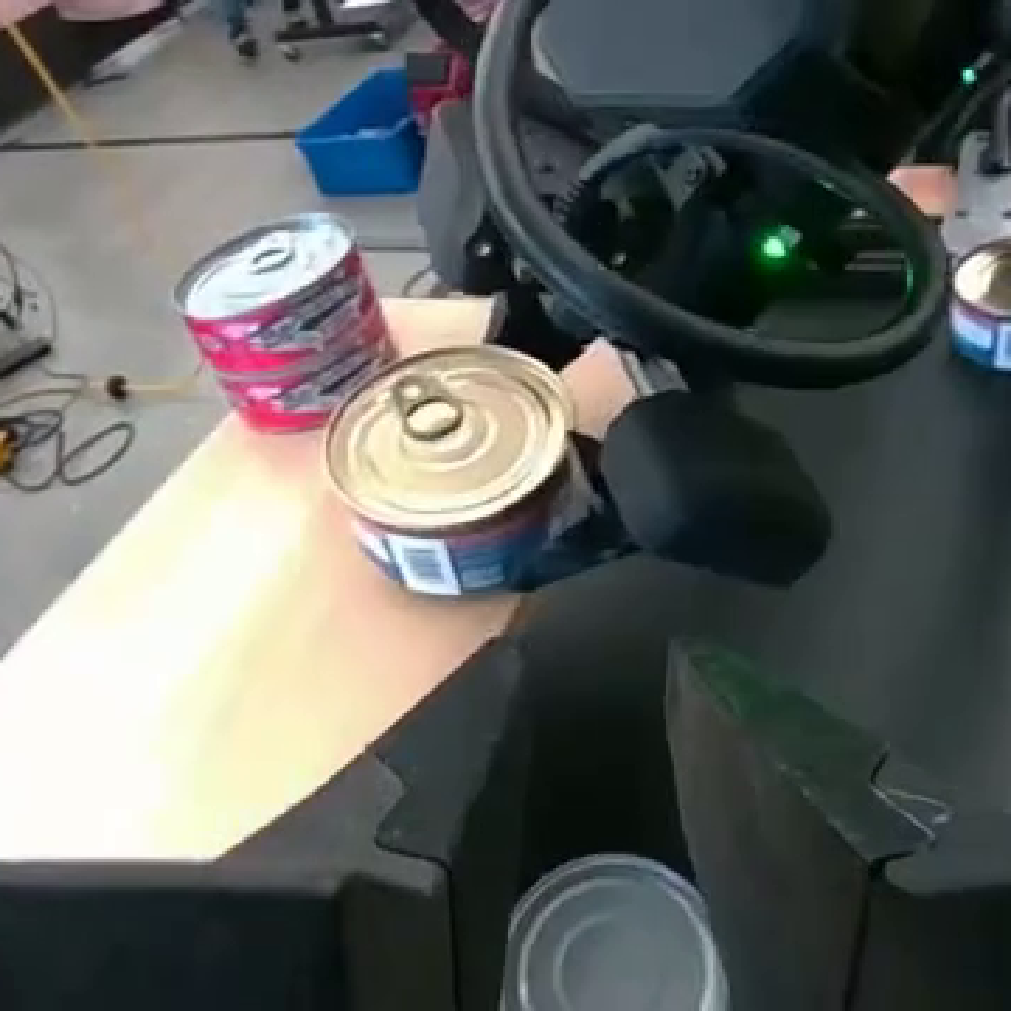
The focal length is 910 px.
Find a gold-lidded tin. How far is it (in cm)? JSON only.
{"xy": [447, 433], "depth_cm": 30.5}
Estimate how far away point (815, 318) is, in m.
0.626
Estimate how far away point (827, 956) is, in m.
0.065
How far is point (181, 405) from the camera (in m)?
2.393
